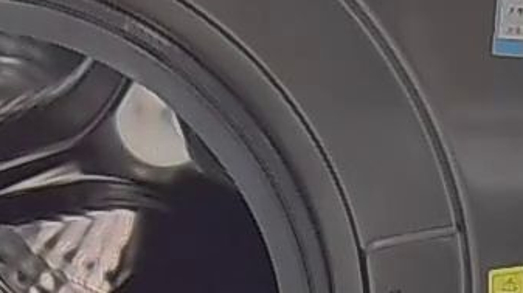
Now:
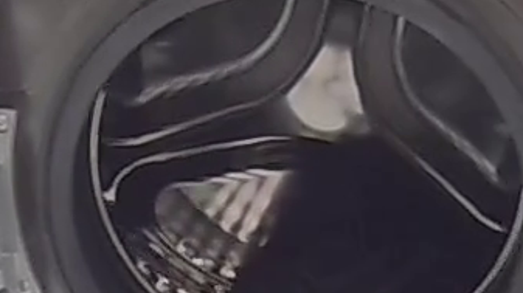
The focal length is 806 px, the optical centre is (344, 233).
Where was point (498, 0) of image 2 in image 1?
[216, 28]
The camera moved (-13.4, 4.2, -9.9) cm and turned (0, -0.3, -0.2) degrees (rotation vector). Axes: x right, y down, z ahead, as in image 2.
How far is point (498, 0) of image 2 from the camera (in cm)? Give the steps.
Match in image 1: (216, 28)
Lens distortion: too large to triangulate
Depth ≈ 42.2 cm
